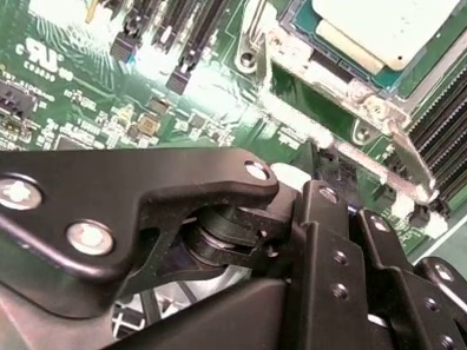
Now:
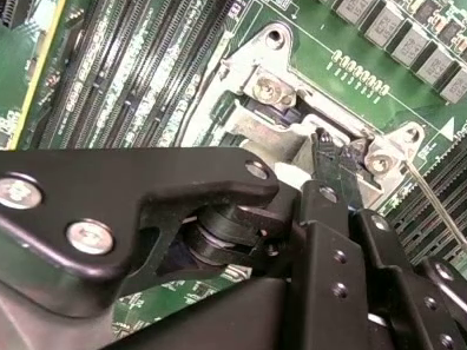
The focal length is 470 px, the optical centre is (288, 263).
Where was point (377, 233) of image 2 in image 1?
on the gripper
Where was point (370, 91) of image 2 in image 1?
out of view
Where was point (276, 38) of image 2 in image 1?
out of view
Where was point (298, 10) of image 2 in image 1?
out of view
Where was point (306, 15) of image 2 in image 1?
out of view
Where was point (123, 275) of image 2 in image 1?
on the gripper
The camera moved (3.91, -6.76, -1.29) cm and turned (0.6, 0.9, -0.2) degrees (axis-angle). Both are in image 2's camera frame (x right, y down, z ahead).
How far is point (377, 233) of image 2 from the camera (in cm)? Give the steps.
In image 1: it moves with the camera, so can't triangulate
Depth by eye ≈ 12.8 cm
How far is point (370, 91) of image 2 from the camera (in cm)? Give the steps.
In image 1: out of view, so can't triangulate
Depth by eye ≈ 15.1 cm
